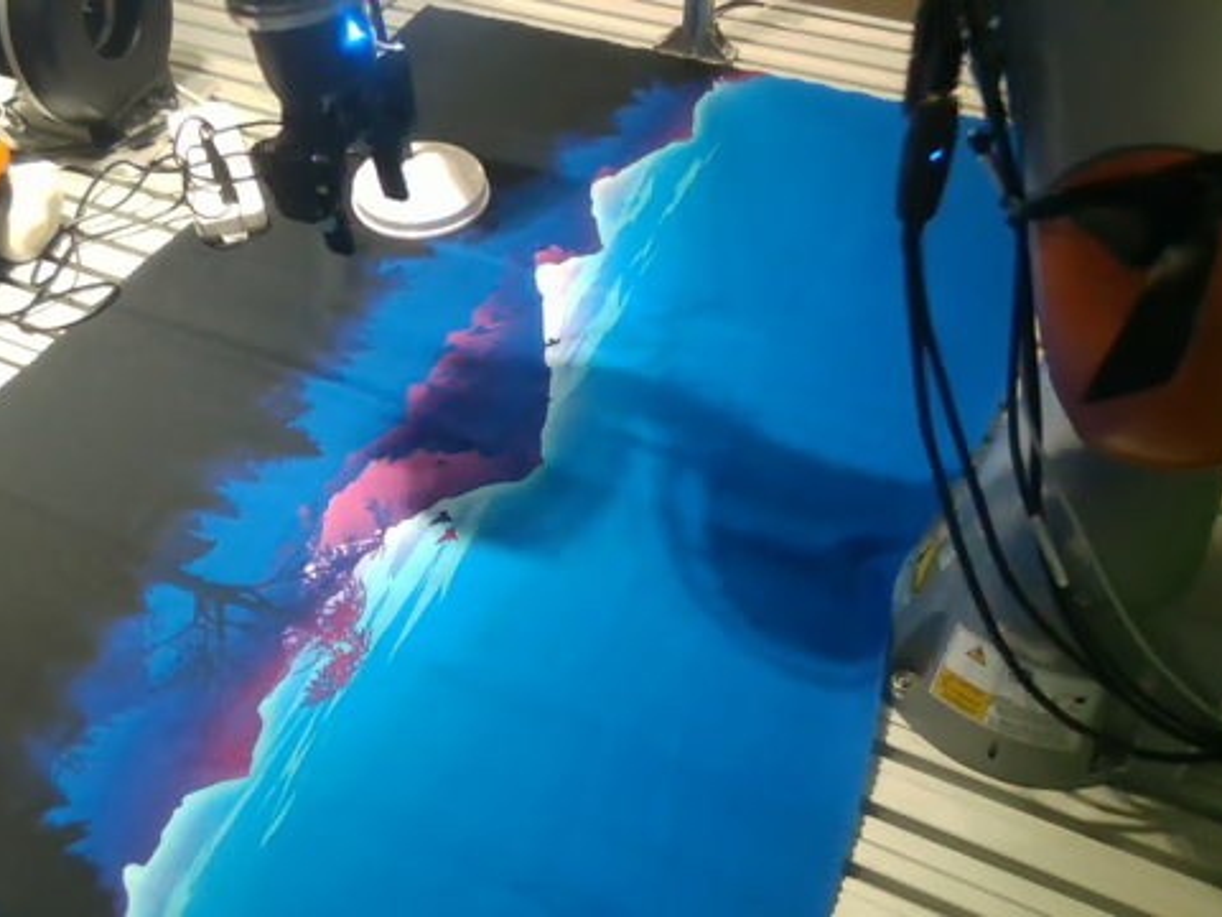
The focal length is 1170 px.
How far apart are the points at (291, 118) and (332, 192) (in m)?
0.06
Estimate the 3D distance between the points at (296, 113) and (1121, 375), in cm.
49.7
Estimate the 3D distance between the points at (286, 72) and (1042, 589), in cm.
54.1
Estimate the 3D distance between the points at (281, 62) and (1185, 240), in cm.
50.2
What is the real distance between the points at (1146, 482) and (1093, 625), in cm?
17.3
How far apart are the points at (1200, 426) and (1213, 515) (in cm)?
5.6
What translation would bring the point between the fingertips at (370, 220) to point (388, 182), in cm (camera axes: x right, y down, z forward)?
1.2, -3.0, 1.0
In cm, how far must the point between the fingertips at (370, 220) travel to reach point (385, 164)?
4.1
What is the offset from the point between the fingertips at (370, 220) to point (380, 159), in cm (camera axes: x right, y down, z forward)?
0.8, -4.3, -0.3
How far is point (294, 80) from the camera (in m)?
0.72
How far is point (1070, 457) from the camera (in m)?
0.54
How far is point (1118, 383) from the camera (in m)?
0.50
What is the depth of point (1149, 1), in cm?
44.5
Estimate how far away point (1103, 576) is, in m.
0.65
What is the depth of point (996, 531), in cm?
68.5
